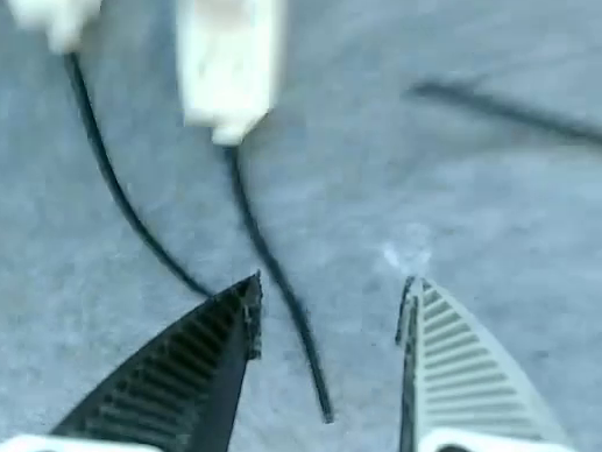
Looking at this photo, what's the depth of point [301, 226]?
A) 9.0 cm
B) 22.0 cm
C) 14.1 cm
B
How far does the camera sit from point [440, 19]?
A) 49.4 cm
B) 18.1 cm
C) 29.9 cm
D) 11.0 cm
B
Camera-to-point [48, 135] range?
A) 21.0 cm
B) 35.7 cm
A
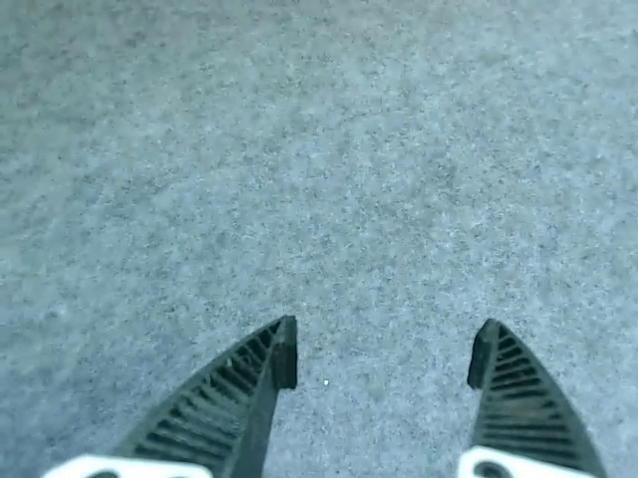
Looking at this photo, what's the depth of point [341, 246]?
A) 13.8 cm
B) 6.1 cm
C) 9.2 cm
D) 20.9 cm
D
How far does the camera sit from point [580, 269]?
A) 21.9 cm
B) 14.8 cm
A
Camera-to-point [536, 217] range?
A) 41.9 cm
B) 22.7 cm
B
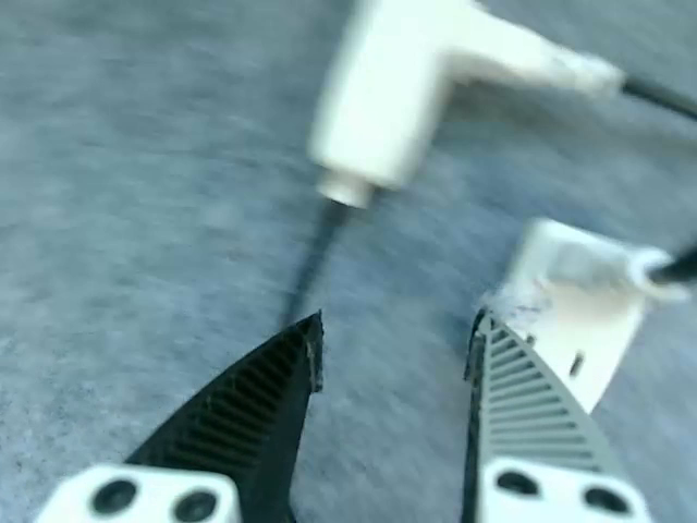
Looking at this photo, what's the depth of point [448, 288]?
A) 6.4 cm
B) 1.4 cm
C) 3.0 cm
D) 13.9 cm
D
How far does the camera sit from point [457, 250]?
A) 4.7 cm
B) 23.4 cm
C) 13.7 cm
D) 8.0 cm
C
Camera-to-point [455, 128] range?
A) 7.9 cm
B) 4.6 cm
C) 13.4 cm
C
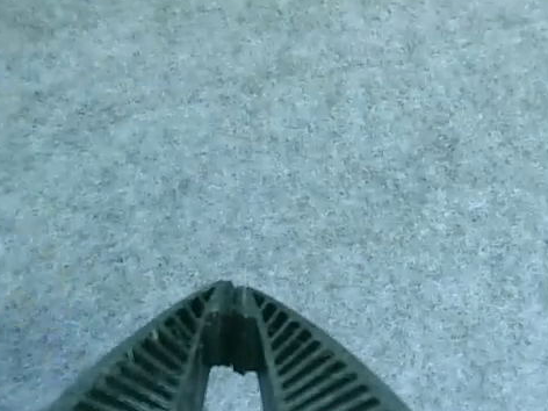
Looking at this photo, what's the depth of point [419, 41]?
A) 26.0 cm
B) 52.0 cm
A
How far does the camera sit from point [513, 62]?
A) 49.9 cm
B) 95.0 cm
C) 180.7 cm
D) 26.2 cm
D
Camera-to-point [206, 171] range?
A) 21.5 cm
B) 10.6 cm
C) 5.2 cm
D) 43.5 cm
A
